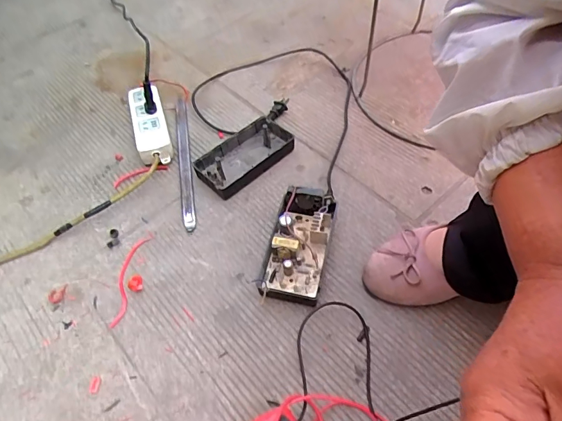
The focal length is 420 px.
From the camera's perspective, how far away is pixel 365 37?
87.4cm

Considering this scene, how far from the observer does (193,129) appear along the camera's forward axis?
0.723 m

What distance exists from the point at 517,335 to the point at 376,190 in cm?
42.9

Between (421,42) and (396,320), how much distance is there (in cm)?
58.1

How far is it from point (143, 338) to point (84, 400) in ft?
0.292

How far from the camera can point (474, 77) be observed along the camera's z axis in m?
0.261

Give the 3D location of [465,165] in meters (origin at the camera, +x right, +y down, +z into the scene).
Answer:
(0.122, -0.030, 0.278)

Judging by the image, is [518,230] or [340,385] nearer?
[518,230]

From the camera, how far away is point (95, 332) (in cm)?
53.0

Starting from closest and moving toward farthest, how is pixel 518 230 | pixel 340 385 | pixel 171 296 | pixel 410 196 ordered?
pixel 518 230, pixel 340 385, pixel 171 296, pixel 410 196

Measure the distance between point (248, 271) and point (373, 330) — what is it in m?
0.176

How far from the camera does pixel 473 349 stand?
0.495 metres

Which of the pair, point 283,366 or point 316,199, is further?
point 316,199

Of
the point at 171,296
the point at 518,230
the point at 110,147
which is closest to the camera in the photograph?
the point at 518,230

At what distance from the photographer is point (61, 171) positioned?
27.04 inches

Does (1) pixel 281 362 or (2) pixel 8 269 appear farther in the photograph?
(2) pixel 8 269

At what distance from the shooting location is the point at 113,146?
27.95 inches

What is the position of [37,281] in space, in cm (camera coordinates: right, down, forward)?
(-33.3, 9.7, 57.7)

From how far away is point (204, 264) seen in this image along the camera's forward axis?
574 mm

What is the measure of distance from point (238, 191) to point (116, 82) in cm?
38.4

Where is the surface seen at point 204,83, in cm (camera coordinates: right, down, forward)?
(-14.3, -23.7, 78.6)

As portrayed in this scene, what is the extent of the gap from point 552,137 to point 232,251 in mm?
421

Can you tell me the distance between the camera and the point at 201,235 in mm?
604
